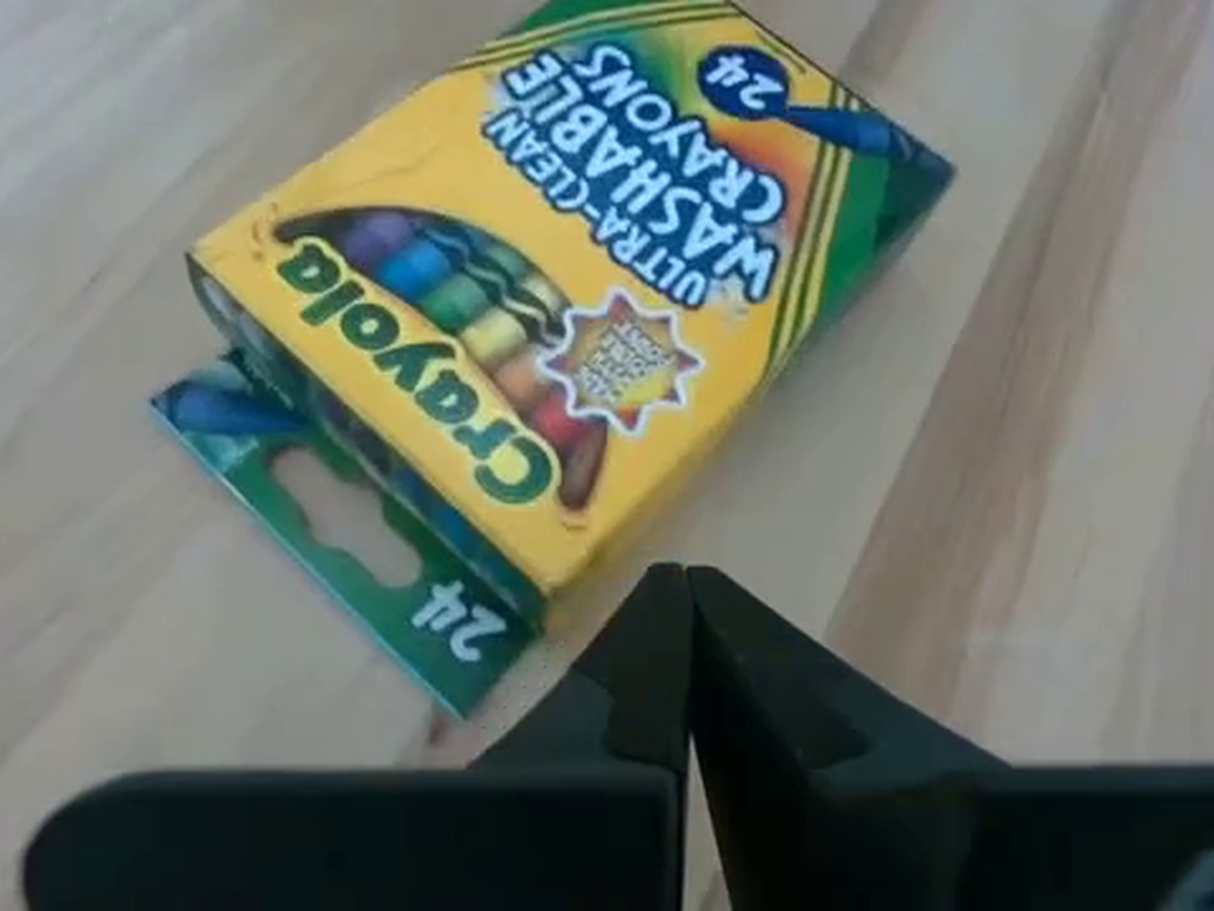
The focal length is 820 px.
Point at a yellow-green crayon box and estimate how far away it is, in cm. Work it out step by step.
Position in the image: (524, 287)
Edge pixels: (417, 92), (745, 401)
Size in the image = √((745 - 417)² + (401 - 92)²) = 451 px
Real size ≈ 7.7 cm
Depth = focal length · real size / size in the image = 820 · 7.7 / 451 = 14.0 cm
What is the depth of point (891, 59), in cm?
18.3
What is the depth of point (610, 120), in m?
0.140
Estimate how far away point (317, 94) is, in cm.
16.5
